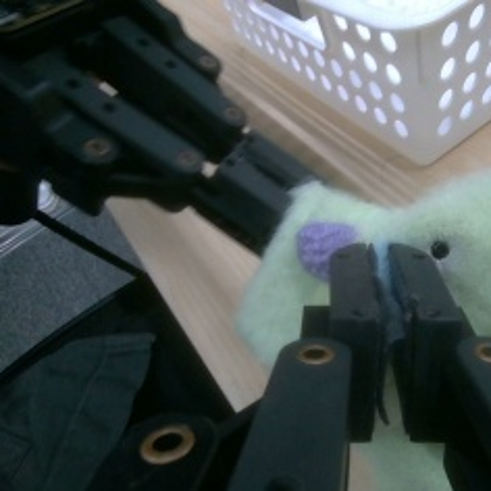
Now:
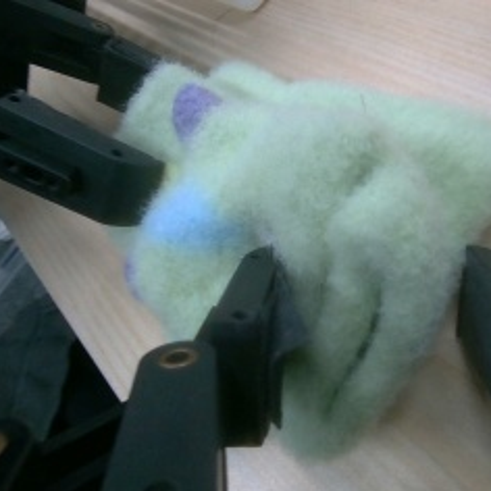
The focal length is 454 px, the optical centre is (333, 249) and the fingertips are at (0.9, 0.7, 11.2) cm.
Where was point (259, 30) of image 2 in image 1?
[426, 181]
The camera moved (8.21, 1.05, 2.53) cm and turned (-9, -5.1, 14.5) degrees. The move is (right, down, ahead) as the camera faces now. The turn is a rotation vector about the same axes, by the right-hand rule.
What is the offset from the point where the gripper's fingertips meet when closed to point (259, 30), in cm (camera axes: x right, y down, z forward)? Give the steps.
In image 1: (426, 181)
Lens distortion: small
Corrected for the turn = (426, 181) rotated by (9, 5.1, -14.5) degrees = (443, 76)
Disparity in x = 443 - 259 = 184 px
Pixels from centre = 443 - 333 = 110 px
Depth = (focal length * move right - pixels from centre * move ahead) / disparity = (454 * 8.21 - 110 * 2.53) / 184 = (3727.34 - 278.3) / 184 = 3449.04 / 184 = 18.7 cm
Right of the camera = (x - centre x) * depth / focal length = (259 - 333) * 18.7 / 454 = -3.0 cm
Down from the camera = (y - centre y) * depth / focal length = (30 - 249) * 18.7 / 454 = -9.0 cm
From the fingertips = (right, down, depth) - fingertips = (-3.0, -9.0, 18.7) - (0.9, 0.7, 11.2) = (-3.9, -9.7, 7.5) cm
Would the fingertips close on that exact spot? no
